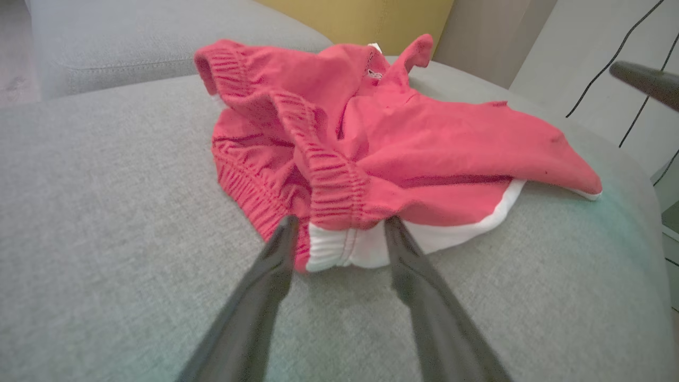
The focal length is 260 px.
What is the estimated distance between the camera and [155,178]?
0.14m

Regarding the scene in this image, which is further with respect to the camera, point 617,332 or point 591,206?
point 591,206

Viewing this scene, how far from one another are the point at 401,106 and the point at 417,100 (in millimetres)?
35

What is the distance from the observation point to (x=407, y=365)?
0.10 meters

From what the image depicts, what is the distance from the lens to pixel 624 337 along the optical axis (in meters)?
0.14

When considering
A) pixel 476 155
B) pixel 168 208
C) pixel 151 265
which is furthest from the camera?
pixel 476 155

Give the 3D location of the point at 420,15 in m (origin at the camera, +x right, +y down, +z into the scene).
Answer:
(0.200, -0.466, 0.629)

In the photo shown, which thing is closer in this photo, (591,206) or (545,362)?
(545,362)

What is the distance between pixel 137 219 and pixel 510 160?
0.23 m

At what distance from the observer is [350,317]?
11.2 cm

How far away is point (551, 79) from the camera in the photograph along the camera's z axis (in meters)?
0.84

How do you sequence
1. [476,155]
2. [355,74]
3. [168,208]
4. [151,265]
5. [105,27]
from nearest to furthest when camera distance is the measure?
1. [151,265]
2. [168,208]
3. [476,155]
4. [355,74]
5. [105,27]

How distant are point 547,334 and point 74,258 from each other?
0.23m

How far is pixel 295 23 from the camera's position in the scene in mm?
653

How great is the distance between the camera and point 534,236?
17.9cm

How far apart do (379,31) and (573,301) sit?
0.66m

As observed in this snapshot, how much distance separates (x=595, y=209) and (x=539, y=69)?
889mm

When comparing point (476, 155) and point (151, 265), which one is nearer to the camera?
point (151, 265)

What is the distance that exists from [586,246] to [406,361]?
0.600 feet

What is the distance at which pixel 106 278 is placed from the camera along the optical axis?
99 mm

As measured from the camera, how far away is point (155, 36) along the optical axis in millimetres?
405

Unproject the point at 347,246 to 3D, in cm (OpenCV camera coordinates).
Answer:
(0.3, 1.8, 10.8)

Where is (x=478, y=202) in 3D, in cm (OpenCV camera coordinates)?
(9.1, 0.0, 16.9)
